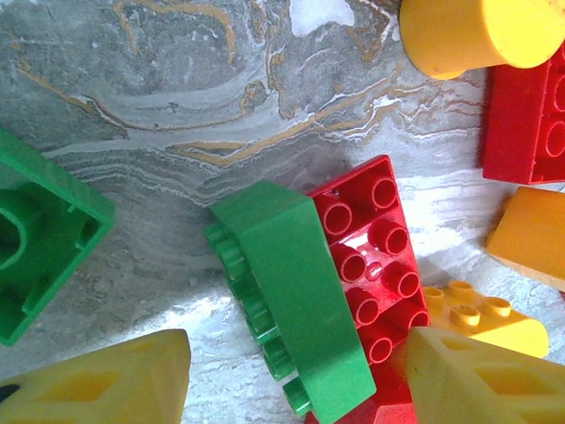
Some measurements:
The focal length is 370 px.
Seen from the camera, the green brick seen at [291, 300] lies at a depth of 0.084m.
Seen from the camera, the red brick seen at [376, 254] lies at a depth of 0.111m.
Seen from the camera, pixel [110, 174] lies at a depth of 0.094m.
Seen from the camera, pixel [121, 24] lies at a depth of 0.088m.
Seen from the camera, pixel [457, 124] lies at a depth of 0.136m.
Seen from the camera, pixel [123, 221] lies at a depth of 0.098m.
